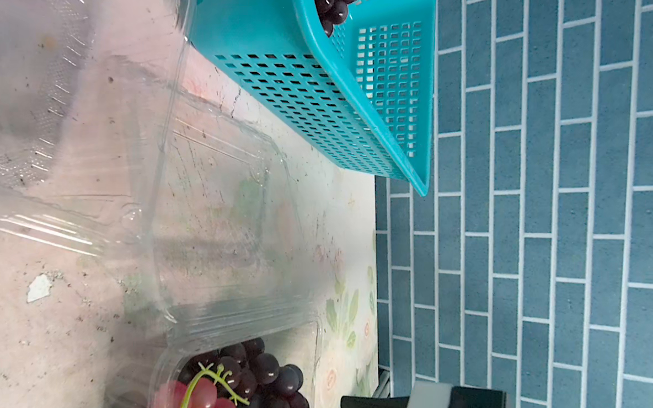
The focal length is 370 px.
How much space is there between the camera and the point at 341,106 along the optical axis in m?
0.27

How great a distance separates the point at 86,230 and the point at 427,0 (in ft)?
1.56

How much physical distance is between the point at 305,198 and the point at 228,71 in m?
0.17

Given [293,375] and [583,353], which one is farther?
[583,353]

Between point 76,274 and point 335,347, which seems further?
point 335,347

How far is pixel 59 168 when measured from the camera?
162 mm

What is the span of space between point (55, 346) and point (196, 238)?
103mm

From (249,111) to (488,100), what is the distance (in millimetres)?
458

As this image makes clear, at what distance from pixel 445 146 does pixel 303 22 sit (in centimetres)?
52.7

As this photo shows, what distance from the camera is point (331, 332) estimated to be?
1.517 ft

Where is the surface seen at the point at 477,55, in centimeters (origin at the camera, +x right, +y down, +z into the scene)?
(23.3, -21.7, 62.9)

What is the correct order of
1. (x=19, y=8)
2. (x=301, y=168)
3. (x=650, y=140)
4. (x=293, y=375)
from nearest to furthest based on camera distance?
(x=19, y=8) → (x=293, y=375) → (x=301, y=168) → (x=650, y=140)

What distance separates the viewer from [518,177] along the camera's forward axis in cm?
61.8

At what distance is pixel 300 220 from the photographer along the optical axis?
15.27 inches

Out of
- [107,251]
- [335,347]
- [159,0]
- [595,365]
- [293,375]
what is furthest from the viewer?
[595,365]

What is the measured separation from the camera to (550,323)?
0.61 m

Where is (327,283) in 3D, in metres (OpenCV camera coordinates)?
(-0.001, 0.093, 0.453)

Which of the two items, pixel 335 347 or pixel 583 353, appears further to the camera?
pixel 583 353

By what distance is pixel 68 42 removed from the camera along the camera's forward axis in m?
0.17

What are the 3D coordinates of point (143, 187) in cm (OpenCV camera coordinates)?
(-10.8, -0.9, 20.6)

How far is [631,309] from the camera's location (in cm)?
57.4

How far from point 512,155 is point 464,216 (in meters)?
0.11

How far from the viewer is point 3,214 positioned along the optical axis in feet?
0.46
